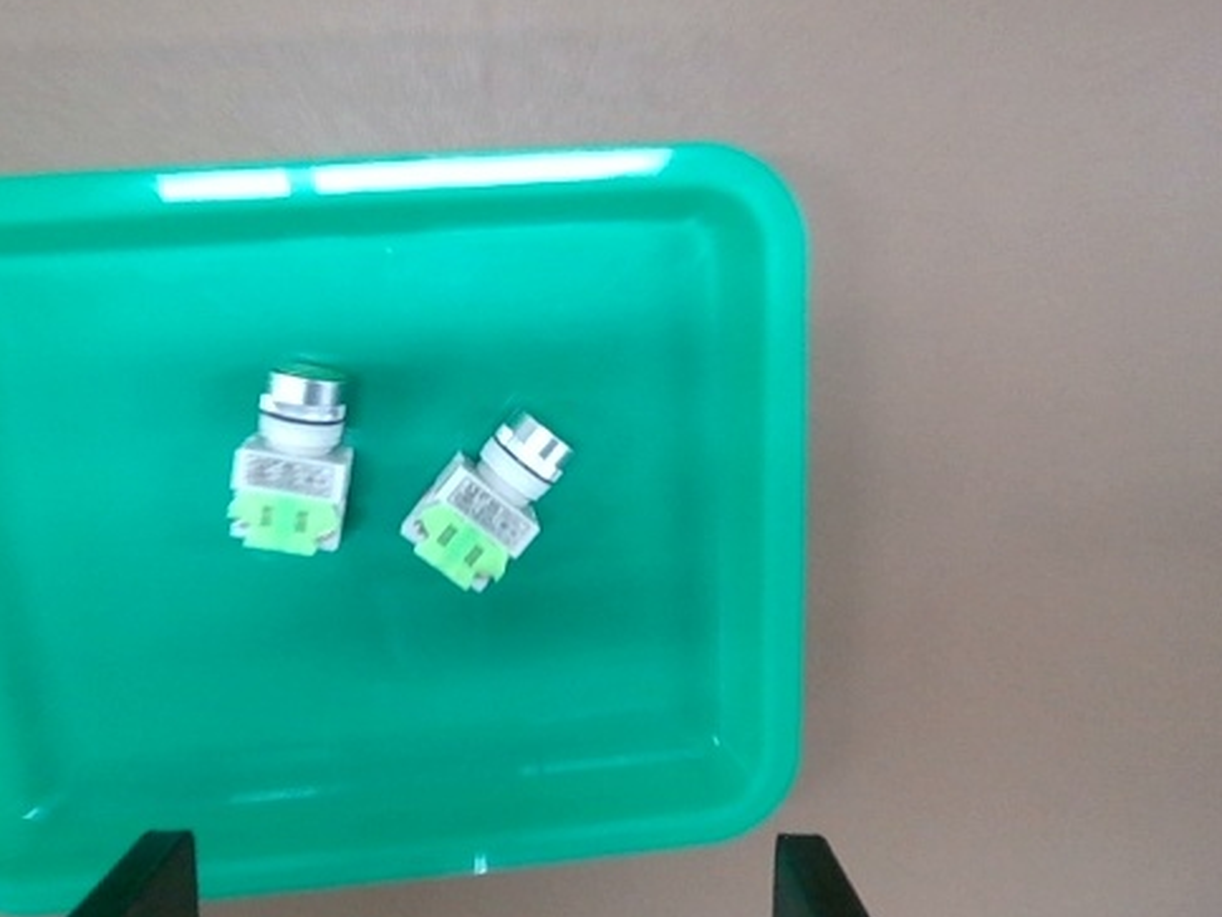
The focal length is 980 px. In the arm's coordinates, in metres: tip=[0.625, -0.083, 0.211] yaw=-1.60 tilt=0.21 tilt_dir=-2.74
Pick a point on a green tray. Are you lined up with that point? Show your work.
Green tray: pixel (29, 359)
Where the gripper would land: (471, 516)
Gap right in the picture ≈ -0.152 m
Gap up in the picture ≈ 0.057 m
Picture right, in the arm's axes = (cos(yaw), sin(yaw)) = (cos(-1.60), sin(-1.60)) = (-0.029, -1.000)
Picture up, in the arm's axes = (-sin(yaw), cos(yaw)) = (1.000, -0.029)
Move = gap right × picture right + gap up × picture up = -0.152 × (-0.029, -1.000) + 0.057 × (1.000, -0.029) = (0.061, 0.150) m
Goal = tip + move = (0.625, -0.083) + (0.061, 0.150) = (0.686, 0.067) m
Distance to move = √(0.061² + 0.150²) = 0.162 m
Lined up (within 0.02 m)? 0.162 ≥ 0.02, so no
